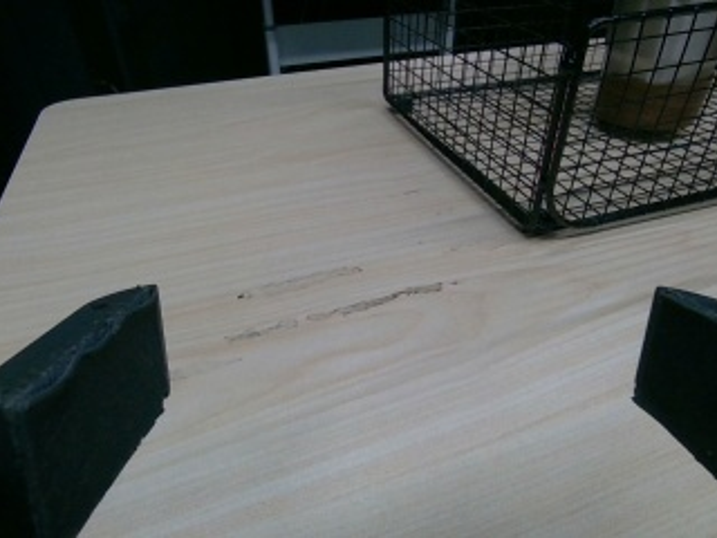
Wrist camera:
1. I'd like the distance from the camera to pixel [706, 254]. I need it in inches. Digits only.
9.1
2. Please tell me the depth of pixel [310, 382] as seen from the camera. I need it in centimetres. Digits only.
17.7
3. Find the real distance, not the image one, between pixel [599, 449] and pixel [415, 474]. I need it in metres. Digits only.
0.059
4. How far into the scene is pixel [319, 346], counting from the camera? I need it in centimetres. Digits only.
19.1
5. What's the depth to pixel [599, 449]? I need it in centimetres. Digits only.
15.2
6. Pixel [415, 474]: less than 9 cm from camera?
Nope
